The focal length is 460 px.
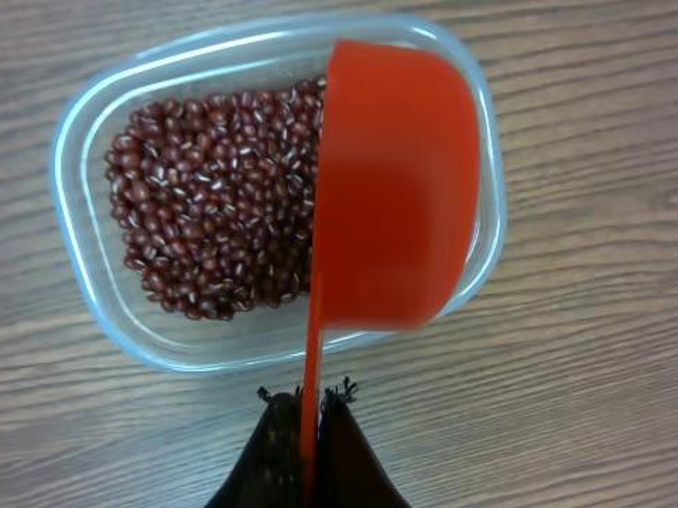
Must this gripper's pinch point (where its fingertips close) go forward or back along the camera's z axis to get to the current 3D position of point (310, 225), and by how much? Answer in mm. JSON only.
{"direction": "forward", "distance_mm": 103}

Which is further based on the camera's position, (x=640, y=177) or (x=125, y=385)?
(x=640, y=177)

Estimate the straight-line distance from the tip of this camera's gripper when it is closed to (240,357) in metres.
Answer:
0.081

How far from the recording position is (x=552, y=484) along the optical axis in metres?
0.291

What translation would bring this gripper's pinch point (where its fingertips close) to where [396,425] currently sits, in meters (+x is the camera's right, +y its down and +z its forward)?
(0.037, 0.065, 0.172)

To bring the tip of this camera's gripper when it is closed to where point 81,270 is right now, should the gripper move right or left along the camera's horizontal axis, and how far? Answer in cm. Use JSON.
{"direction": "left", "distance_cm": 8.4}

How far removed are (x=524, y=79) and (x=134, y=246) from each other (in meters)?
0.210

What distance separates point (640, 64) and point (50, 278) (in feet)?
1.084

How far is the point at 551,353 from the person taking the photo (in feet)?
0.903

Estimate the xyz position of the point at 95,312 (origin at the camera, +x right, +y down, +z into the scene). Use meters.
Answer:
(-0.085, 0.020, 0.155)

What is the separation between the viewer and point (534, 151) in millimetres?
252

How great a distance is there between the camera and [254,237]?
19.3cm

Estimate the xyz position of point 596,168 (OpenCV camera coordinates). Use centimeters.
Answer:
(14.3, -4.8, 26.0)

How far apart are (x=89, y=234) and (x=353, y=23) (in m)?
0.117

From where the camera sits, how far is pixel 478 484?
0.282m

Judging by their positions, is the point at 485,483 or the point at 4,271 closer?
the point at 4,271

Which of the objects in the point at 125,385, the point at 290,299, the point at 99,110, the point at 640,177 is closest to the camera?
the point at 99,110

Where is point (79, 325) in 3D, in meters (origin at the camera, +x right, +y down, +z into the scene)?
(-0.132, 0.036, 0.227)

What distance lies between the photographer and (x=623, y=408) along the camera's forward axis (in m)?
0.291

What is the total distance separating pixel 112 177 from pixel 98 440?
15.3 centimetres

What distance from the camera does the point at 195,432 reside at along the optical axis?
0.247 metres

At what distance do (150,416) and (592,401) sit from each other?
260mm

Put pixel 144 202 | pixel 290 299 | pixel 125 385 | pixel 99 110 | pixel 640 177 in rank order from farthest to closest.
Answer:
pixel 640 177 > pixel 125 385 > pixel 290 299 > pixel 144 202 > pixel 99 110

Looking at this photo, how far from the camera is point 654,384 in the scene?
29.2 cm

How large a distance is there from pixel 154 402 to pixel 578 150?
0.880 feet

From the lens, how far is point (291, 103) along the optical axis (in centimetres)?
19.1
